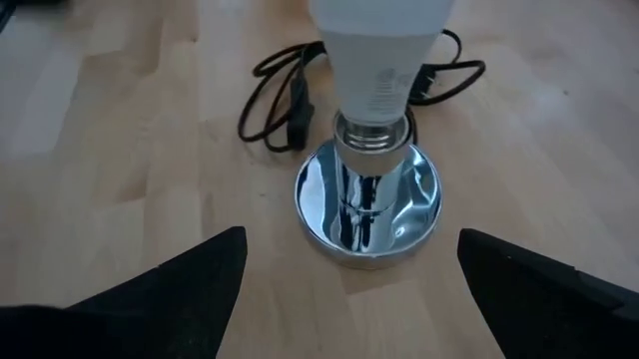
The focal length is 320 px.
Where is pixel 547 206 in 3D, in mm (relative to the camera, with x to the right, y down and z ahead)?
(153, 17, 216)

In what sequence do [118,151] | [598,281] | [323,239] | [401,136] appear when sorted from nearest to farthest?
[598,281] < [401,136] < [323,239] < [118,151]

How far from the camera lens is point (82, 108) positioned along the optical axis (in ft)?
1.00

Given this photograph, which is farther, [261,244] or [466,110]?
[466,110]

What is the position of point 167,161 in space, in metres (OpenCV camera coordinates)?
(-0.124, -0.016, 0.262)

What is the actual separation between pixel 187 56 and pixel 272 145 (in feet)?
0.53

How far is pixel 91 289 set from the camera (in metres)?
0.21

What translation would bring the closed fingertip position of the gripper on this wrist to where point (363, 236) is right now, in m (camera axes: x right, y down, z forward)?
(0.016, 0.016, 0.091)

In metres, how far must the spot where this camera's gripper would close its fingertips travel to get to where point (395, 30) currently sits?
0.07

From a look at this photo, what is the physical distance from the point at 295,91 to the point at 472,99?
5.95 inches

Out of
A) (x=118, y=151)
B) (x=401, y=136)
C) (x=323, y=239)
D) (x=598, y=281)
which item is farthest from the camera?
(x=118, y=151)

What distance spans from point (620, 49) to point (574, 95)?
0.274ft

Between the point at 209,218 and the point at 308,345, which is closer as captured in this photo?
the point at 308,345

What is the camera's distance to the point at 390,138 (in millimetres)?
164

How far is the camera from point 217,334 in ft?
0.28

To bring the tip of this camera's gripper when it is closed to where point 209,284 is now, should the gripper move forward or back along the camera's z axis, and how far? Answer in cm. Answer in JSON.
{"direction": "back", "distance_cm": 3.0}

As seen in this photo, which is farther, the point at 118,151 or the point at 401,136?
the point at 118,151

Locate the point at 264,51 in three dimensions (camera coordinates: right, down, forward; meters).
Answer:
(-0.058, -0.133, 0.332)

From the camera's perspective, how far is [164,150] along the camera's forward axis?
0.882ft

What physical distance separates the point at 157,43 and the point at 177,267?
1.183ft

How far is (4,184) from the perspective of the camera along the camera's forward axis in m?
0.26

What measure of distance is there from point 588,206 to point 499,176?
0.06m

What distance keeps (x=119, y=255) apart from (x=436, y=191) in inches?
8.60

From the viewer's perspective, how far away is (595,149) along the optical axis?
0.784ft

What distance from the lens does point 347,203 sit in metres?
0.21

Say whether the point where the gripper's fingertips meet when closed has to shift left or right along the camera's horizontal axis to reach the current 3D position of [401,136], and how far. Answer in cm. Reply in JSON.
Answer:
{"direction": "right", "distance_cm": 3.1}

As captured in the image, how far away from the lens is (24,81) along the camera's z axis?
33.5cm
